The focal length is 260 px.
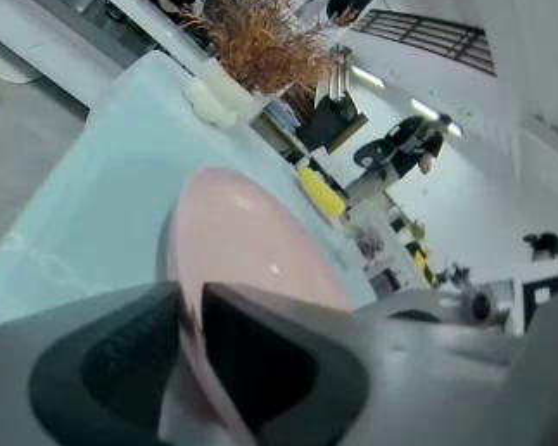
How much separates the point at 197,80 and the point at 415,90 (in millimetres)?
5709

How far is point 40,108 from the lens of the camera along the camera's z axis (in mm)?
730

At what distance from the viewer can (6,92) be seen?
58.1cm

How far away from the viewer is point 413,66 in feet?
13.75

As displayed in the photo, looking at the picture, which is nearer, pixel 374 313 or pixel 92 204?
pixel 92 204

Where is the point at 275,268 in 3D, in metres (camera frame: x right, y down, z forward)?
(-0.003, 0.047, 0.281)

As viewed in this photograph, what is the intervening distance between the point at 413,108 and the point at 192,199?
565.5 centimetres

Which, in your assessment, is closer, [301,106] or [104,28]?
[104,28]

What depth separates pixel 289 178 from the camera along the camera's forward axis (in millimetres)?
607

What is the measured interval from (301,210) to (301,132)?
1.30m

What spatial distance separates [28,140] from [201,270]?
102.8 cm

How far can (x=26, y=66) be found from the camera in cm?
69.5

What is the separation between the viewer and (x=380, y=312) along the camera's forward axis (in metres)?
0.21

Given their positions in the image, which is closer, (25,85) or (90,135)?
(90,135)

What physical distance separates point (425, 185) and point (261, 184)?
14.594ft

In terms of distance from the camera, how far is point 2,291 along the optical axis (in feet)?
0.21

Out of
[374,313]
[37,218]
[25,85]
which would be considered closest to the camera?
[37,218]

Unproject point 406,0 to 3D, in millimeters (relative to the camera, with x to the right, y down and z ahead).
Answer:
(2904, -4001, 4062)

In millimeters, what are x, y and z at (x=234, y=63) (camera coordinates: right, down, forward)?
(-52, -226, 325)

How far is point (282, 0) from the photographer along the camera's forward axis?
26.8 centimetres

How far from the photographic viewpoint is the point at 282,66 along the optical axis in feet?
1.05

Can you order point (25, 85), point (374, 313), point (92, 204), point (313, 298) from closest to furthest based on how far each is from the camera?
point (92, 204) < point (374, 313) < point (313, 298) < point (25, 85)

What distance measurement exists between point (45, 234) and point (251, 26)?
1.071 feet
